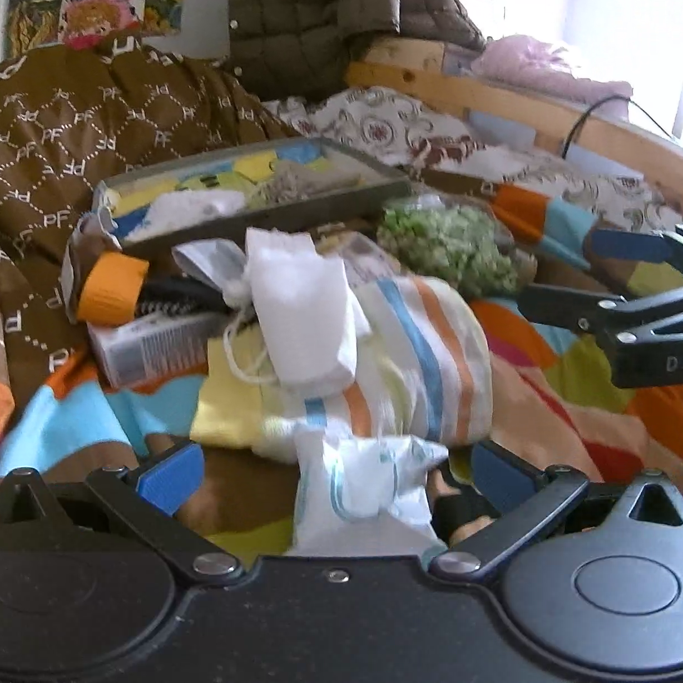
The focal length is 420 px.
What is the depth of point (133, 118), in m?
0.53
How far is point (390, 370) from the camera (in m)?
0.22
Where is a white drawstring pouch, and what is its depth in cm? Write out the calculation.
Pixel: (302, 311)
Edges: (224, 293), (367, 333)
Apparent size = √((367 − 224)² + (333 − 293)²) = 148 px
Real size ≈ 9.2 cm
Depth = focal length × real size / apparent size = 420 × 9.2 / 148 = 26.1 cm
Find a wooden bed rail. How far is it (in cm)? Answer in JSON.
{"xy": [589, 129], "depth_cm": 48.1}
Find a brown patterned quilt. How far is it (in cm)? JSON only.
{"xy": [55, 127], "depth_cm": 44.8}
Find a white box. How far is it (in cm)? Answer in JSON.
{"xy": [155, 347], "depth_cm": 26.2}
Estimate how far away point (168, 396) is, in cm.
24.4
